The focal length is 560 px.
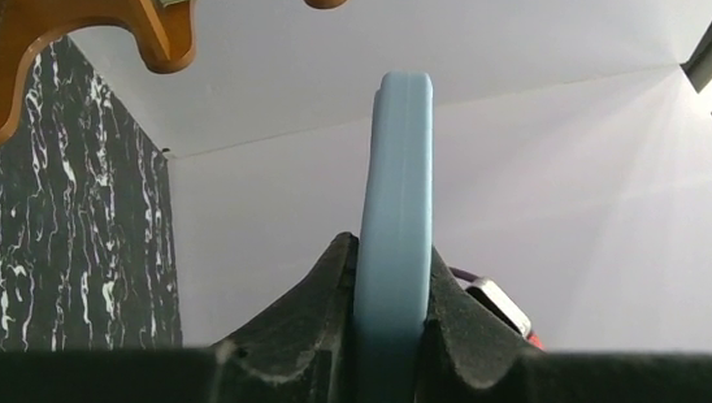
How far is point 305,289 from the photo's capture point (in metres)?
0.107

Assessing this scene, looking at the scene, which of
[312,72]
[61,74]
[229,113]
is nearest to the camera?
[61,74]

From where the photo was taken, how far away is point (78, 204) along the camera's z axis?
59.6cm

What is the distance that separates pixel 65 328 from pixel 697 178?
92.7cm

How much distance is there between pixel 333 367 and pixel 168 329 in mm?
772

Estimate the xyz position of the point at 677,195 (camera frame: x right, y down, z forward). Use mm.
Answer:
(534, -10, 893)

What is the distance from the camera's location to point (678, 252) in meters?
0.855

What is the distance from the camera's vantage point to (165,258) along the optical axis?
2.771ft

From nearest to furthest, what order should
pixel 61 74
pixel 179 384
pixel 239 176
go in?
pixel 179 384 < pixel 61 74 < pixel 239 176

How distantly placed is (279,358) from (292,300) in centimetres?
2.6

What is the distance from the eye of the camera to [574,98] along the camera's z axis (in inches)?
38.64

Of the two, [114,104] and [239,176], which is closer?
[114,104]

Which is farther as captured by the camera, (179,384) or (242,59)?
(242,59)

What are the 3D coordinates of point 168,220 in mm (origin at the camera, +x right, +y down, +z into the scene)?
(-289, 29, 893)

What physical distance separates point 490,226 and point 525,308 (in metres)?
0.142

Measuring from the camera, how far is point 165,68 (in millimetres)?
438

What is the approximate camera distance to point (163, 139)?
937 millimetres

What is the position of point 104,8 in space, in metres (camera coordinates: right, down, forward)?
(-0.206, -0.159, 0.471)

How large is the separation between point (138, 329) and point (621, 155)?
2.586 ft

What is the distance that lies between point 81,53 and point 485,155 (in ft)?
2.032

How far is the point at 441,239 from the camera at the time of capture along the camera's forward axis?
0.907 meters

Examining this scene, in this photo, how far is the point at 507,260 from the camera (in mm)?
881

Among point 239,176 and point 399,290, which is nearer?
point 399,290
